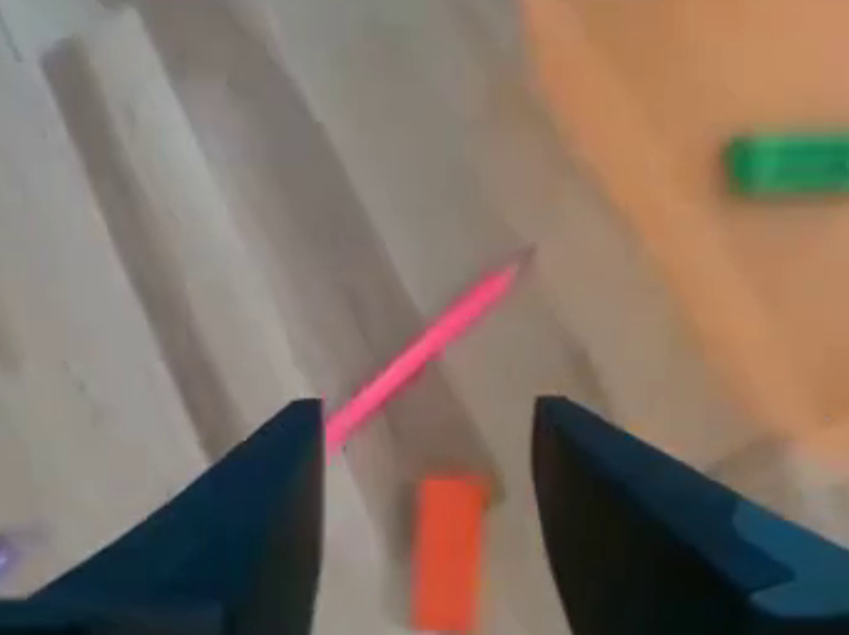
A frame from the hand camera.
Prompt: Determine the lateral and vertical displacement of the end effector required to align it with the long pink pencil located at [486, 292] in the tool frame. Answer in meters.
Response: right 0.031 meters, down 0.040 meters

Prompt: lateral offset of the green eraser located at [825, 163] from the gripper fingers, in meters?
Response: right 0.139 meters

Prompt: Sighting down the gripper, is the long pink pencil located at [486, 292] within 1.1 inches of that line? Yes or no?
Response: no

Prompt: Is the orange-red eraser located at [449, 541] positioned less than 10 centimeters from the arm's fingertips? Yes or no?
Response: no

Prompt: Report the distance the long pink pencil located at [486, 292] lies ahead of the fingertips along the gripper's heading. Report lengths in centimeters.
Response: 16.2 centimeters

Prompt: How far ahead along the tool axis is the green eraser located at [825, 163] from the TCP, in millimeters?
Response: 163 millimeters

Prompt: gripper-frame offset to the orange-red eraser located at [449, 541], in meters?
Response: right 0.017 meters, down 0.111 meters, forward 0.121 meters

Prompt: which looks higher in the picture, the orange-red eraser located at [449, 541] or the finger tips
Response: the finger tips

